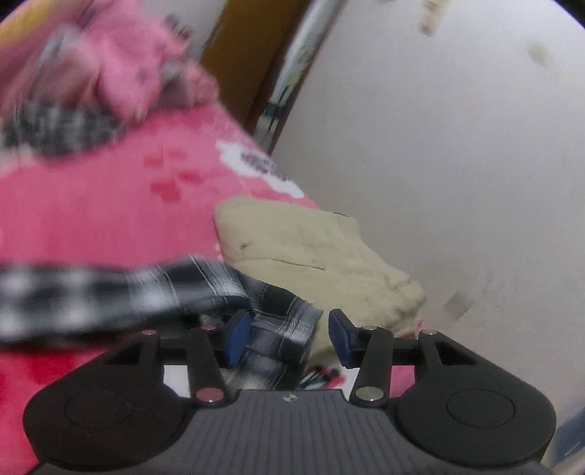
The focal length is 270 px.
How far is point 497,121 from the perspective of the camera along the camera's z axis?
0.73 metres

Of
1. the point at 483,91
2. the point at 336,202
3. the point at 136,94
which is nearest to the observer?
the point at 136,94

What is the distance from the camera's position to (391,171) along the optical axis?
3.855ft

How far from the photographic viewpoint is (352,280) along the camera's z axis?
0.30 m

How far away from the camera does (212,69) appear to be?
1.86 meters

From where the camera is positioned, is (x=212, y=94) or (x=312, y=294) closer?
(x=312, y=294)

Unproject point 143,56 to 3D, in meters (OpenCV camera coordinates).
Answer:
(-0.378, -0.501, 0.496)

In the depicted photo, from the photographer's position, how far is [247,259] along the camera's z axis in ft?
0.89

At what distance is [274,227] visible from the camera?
1.069 feet

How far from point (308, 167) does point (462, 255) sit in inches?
43.59

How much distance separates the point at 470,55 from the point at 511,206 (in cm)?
68.7

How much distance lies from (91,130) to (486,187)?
120.3 centimetres

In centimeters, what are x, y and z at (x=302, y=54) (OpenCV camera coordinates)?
(12.2, -196.1, 222.1)

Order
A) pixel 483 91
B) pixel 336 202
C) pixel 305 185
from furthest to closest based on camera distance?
1. pixel 305 185
2. pixel 336 202
3. pixel 483 91

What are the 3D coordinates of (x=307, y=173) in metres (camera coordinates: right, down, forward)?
(0.113, -0.490, 1.701)

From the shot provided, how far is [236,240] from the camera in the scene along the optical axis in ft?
0.96

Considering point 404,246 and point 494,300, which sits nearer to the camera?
point 494,300

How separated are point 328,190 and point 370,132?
42.2 centimetres

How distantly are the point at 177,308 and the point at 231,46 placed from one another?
240.3 cm

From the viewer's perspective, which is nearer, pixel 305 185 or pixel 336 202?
pixel 336 202

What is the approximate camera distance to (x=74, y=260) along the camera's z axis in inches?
8.27

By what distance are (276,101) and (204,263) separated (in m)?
3.10

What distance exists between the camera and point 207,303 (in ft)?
0.63
